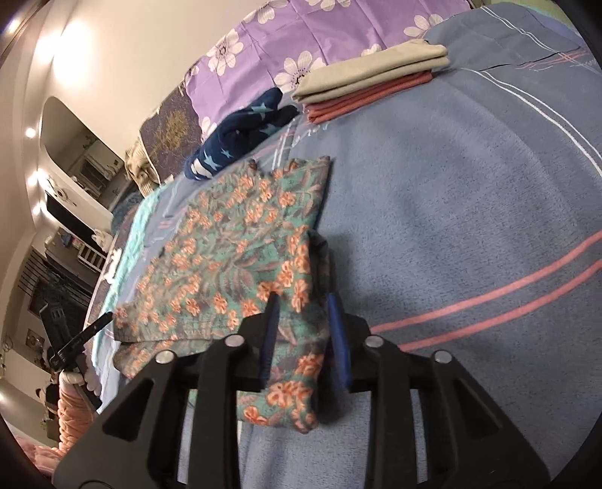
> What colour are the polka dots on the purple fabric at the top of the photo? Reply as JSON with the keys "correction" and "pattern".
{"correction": "The purple fabric has no polka dots; it has flowers on it.", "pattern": "white flowers"}
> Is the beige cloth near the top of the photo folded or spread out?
The beige cloth is folded.
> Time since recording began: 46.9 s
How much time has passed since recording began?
46.9 seconds
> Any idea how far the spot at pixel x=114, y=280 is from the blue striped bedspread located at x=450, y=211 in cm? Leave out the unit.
102.4
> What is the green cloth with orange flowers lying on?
It is lying on the blue bedspread with stripes.
